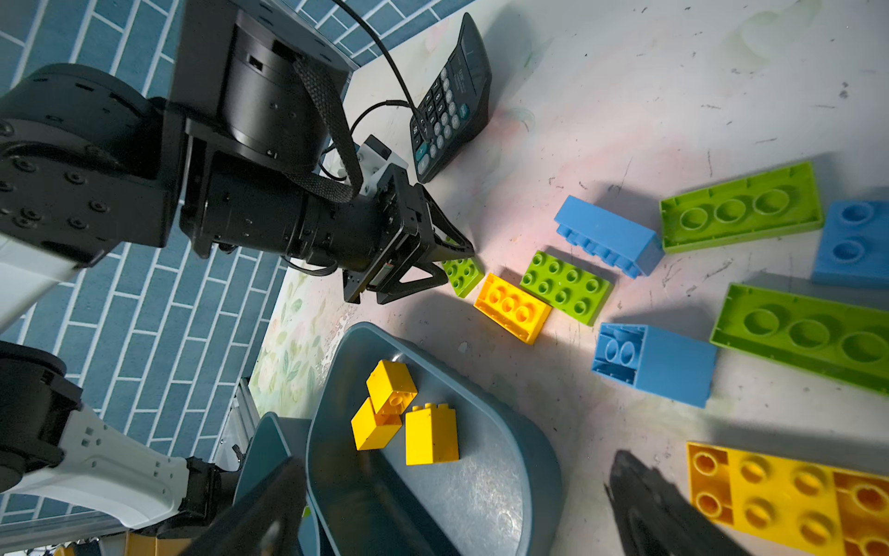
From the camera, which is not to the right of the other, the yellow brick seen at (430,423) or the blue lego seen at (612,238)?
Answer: the yellow brick
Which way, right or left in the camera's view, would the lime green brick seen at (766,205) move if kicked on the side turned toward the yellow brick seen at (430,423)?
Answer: right
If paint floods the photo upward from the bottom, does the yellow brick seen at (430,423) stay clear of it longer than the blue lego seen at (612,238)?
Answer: no
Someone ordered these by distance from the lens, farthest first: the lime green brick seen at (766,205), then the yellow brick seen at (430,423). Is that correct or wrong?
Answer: wrong
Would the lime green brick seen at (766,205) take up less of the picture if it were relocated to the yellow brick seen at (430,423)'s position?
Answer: yes
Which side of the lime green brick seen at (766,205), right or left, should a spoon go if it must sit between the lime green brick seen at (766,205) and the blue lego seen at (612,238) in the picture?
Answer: left
